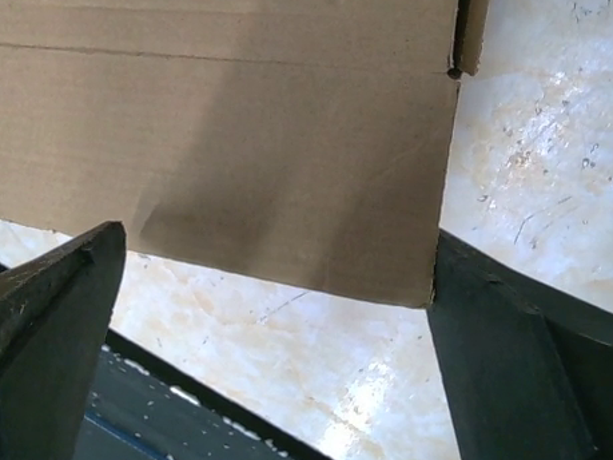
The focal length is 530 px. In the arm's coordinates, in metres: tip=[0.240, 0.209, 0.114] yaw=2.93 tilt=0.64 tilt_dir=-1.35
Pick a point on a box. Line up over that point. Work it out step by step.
Box: at (187, 42)
Where the gripper would land: (264, 237)
Offset right in the picture ≈ -0.025 m
Offset up in the picture ≈ 0.053 m
Picture right, in the arm's axes = (cos(yaw), sin(yaw)) = (cos(2.93), sin(2.93)) = (-0.978, 0.210)
Picture up, in the arm's axes = (-sin(yaw), cos(yaw)) = (-0.210, -0.978)
Move = offset right × picture right + offset up × picture up = -0.025 × (-0.978, 0.210) + 0.053 × (-0.210, -0.978) = (0.013, -0.057) m
Goal = tip + move = (0.240, 0.209) + (0.013, -0.057) = (0.253, 0.152) m
Distance to move = √(0.013² + (-0.057)²) = 0.058 m
Lined up to begin with (within 0.02 m)? 0.058 ≥ 0.02, so no
